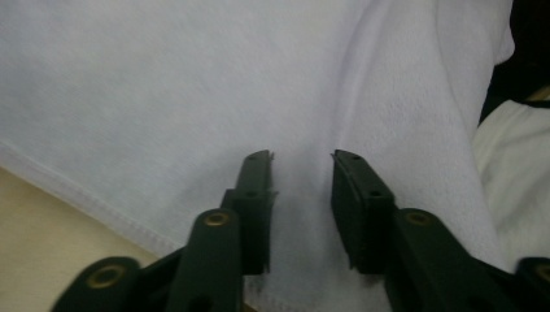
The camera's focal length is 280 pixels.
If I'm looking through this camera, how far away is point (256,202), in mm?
It's about 73 millimetres away.
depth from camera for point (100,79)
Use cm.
Point (100,79) sits about 10.3 centimetres away.
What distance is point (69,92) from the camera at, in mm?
97 millimetres from the camera.
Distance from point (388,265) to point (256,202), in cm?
Estimated: 3.9 centimetres.
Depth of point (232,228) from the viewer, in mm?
I'd say 66 millimetres.
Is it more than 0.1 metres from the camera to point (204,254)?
no
